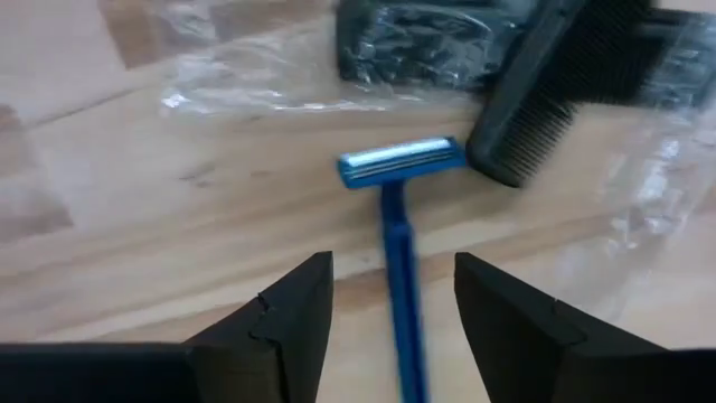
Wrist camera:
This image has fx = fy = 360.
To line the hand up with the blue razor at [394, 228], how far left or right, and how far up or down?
right by 1 mm; up by 6 mm
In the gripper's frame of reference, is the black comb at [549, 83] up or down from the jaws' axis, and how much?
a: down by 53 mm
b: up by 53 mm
b: up by 53 mm
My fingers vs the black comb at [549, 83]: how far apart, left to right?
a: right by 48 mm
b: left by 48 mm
a: right by 48 mm
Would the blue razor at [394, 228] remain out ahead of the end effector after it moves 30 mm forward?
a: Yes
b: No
b: No
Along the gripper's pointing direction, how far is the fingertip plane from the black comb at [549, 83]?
20 mm
